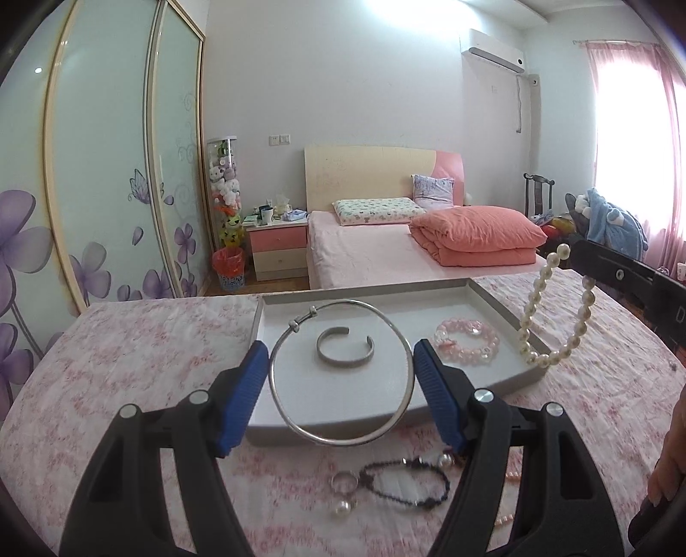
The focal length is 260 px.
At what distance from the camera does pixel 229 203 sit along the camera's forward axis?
1.889 metres

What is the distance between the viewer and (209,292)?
1.892m

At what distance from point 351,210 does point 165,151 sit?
1.359 meters

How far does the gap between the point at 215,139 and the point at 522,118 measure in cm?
322.0

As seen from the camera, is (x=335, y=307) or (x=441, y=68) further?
(x=441, y=68)

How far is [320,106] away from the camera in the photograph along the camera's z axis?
1.851 m

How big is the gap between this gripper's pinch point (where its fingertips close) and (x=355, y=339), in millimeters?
191

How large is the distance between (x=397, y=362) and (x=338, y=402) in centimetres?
8.4

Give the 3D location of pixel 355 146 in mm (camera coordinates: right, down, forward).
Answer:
(114, -1110, 2003)

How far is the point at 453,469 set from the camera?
0.159m

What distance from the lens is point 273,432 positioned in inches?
6.92

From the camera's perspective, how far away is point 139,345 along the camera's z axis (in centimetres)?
28.9

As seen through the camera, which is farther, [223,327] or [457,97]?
[457,97]

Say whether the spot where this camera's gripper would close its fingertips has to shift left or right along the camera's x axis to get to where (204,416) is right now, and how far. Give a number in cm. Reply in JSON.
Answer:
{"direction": "left", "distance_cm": 4.0}

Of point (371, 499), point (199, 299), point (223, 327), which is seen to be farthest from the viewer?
point (199, 299)

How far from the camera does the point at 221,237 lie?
2.005 meters

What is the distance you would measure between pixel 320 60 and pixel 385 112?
0.744 m

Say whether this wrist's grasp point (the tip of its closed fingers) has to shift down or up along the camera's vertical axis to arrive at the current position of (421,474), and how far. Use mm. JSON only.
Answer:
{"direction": "down", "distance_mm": 120}

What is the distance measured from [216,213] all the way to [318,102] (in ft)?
4.098

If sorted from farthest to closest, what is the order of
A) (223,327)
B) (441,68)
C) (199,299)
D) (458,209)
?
(441,68) > (458,209) > (199,299) > (223,327)

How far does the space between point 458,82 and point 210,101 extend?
2.320 meters

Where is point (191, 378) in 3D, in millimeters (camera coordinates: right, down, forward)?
(-172, 113, 250)

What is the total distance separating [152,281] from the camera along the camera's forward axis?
1166mm

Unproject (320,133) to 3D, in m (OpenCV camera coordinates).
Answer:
(-0.183, -1.227, 1.958)

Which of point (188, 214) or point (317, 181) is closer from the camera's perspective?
point (188, 214)

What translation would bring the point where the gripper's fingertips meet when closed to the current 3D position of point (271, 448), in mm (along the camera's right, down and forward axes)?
(-60, 109, 55)

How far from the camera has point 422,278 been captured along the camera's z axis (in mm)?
1144
